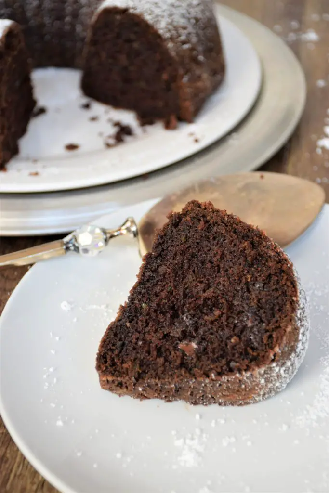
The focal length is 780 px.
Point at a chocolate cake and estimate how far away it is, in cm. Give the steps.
Location: (207, 316)
Endpoints: (118, 394), (281, 249)
Apparent size = sqrt((281 - 118)^2 + (394 - 249)^2) = 218 px
Physical size ≈ 9.3 cm
Distance = focal length * physical size / apparent size = 780 * 9.3 / 218 = 33.3 cm
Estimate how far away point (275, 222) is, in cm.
39.7
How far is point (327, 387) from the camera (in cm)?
32.6
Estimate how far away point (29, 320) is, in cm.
35.3
